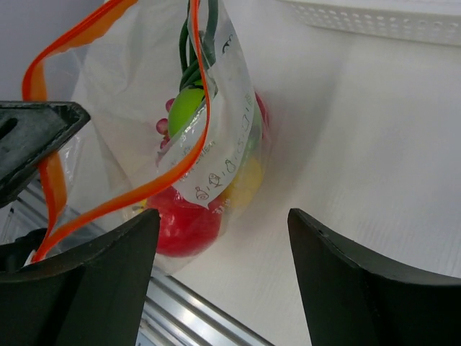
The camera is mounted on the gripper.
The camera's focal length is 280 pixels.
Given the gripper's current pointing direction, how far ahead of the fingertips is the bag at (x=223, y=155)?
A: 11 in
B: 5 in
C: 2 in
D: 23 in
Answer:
C
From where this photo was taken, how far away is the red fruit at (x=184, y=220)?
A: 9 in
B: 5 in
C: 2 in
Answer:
A
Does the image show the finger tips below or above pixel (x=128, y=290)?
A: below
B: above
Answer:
B
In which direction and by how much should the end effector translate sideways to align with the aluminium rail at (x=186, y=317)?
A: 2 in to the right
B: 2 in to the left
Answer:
B
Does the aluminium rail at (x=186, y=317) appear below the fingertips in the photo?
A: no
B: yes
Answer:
B
